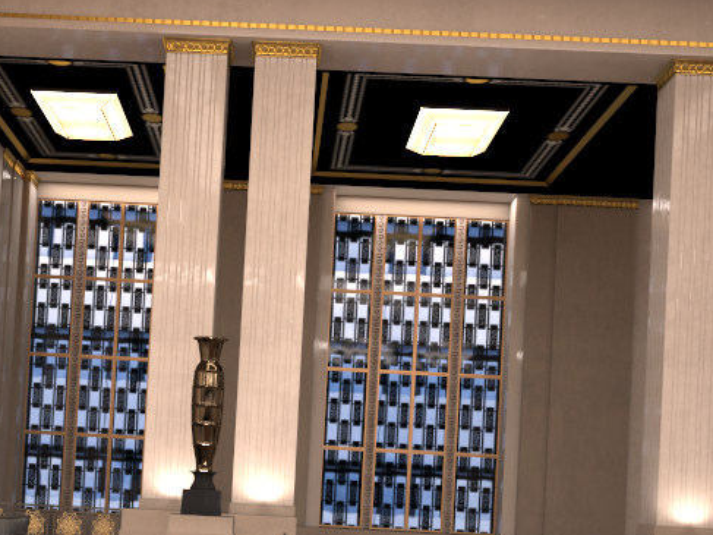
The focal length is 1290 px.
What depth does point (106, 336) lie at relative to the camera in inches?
860

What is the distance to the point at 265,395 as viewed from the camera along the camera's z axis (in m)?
14.5

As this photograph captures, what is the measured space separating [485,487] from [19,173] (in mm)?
9355

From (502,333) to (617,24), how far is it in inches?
313

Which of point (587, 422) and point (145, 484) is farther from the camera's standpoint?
point (587, 422)

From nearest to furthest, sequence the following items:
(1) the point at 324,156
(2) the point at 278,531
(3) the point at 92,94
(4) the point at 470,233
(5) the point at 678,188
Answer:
(2) the point at 278,531, (5) the point at 678,188, (3) the point at 92,94, (1) the point at 324,156, (4) the point at 470,233

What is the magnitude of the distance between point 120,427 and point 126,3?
8.78 m

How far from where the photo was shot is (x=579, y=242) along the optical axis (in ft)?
72.0

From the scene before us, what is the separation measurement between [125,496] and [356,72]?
8971 millimetres

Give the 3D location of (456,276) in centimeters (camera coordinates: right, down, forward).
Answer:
(168, 17, 2236)

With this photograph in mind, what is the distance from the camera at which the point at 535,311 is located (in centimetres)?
2173

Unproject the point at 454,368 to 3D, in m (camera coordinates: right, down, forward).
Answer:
(1.66, 1.72, 22.09)

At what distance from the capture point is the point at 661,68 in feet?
51.6

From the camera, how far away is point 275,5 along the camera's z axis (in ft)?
49.6

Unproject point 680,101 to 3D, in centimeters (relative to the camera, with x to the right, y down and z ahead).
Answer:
(362, -182, 1537)

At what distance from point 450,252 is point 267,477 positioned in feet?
29.1

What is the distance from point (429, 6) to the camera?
15207 millimetres

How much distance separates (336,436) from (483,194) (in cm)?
471

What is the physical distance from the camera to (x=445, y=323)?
22240 millimetres

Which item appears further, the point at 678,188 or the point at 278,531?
the point at 678,188

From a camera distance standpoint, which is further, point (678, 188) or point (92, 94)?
point (92, 94)

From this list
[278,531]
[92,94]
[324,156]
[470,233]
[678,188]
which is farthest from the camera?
[470,233]

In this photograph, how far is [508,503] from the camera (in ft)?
69.6
